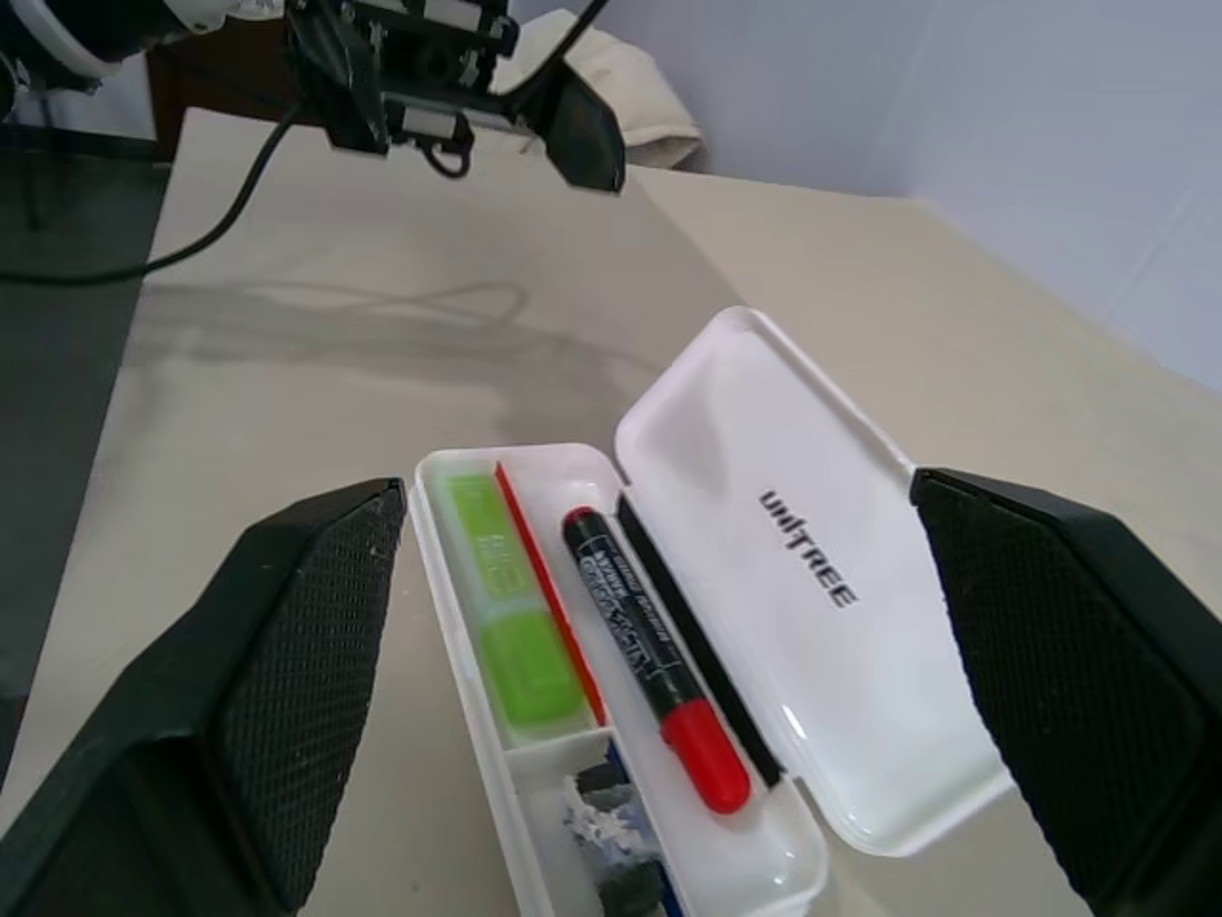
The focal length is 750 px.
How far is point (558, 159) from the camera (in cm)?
28.4
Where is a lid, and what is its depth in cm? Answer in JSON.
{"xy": [770, 491], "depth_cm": 27.6}
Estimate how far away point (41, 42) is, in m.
0.30
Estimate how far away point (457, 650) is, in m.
0.26
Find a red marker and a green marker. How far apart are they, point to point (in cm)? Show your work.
Red marker: pixel (694, 734), depth ≈ 23.5 cm
Green marker: pixel (527, 669), depth ≈ 24.5 cm
Offset across the image ≈ 5.6 cm
Depth offset = 24.5 - 23.5 = 1.0 cm
Straight-line distance = √(offset across the image² + depth offset²) = √(5.6² + 1.0²) = 5.7 cm
